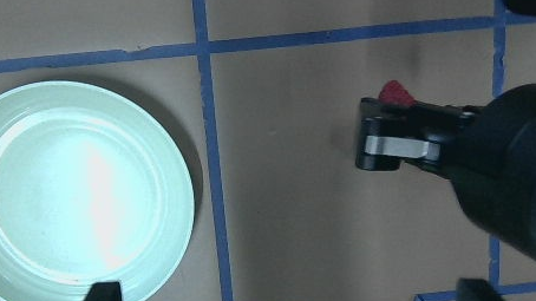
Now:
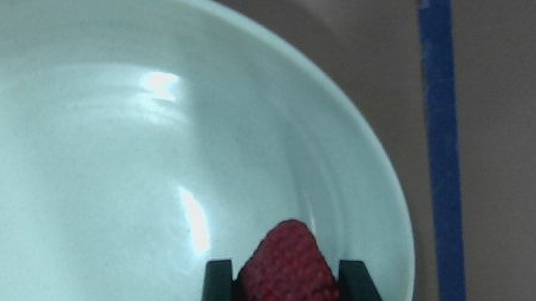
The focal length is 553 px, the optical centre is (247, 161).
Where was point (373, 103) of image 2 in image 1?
[186, 142]
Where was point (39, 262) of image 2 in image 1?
[36, 205]
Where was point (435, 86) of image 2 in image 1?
[209, 137]
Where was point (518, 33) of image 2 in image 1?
[239, 120]
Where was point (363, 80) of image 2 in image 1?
[182, 133]
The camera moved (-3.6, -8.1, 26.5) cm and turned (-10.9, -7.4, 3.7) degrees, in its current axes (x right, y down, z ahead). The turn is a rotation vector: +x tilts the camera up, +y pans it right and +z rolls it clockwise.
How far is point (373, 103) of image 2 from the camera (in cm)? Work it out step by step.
Match in image 1: (186, 142)
Lens distortion: small
Without the rotation = (186, 142) rotated by (10.9, 7.4, -3.7) degrees = (253, 37)
Parallax in x = 253 - 373 = -120 px
Pixels from centre = 253 - 247 = 6 px
Depth = (focal length × move right - pixels from centre × move ahead) / parallax = (553 × (-3.6) - 6 × 26.5) / (-120) = (-1990.8 - 159) / (-120) = -2149.8 / (-120) = 17.9 cm
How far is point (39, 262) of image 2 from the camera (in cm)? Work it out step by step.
Match in image 1: (36, 205)
Lens distortion: small
Without the rotation = (36, 205) rotated by (10.9, 7.4, -3.7) degrees = (114, 111)
Parallax in y = 111 - 262 = -151 px
Pixels from centre = 111 - 161 = -50 px
Depth = (focal length × move down - pixels from centre × move ahead) / parallax = (553 × (-8.1) - (-50) × 26.5) / (-151) = (-4479.3 - (-1325)) / (-151) = -3154.3 / (-151) = 20.9 cm
